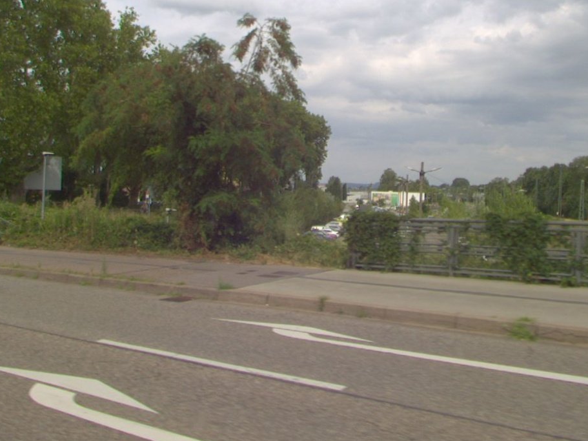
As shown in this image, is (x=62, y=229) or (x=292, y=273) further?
(x=62, y=229)

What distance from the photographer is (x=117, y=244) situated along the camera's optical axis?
1793cm

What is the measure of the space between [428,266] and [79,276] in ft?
25.0

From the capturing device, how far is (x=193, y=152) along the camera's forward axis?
51.7 feet

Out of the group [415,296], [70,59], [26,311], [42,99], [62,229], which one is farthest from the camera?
[70,59]

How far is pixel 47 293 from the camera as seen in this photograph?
35.7 feet

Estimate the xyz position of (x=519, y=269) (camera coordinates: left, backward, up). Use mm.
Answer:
(-3932, -11110, -815)

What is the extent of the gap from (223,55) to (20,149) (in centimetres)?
3961

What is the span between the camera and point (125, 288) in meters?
11.7

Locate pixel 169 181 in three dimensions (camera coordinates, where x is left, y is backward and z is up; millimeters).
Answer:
(3291, -16747, 1005)

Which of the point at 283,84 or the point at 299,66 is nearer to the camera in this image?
the point at 283,84

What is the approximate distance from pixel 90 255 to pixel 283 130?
5949mm

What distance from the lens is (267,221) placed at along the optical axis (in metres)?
15.8

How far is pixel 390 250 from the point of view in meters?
12.4

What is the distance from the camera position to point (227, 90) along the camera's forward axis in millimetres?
13782

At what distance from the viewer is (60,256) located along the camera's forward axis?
1628cm

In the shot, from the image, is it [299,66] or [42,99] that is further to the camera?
[42,99]

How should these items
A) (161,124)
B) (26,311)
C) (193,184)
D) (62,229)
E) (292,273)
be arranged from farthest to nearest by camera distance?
1. (62,229)
2. (161,124)
3. (193,184)
4. (292,273)
5. (26,311)

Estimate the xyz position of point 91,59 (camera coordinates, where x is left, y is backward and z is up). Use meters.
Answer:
(15.65, -48.58, 11.94)

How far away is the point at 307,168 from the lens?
1652 centimetres

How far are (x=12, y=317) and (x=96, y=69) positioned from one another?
156ft

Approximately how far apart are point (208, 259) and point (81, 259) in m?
3.16

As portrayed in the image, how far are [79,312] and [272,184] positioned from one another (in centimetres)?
775
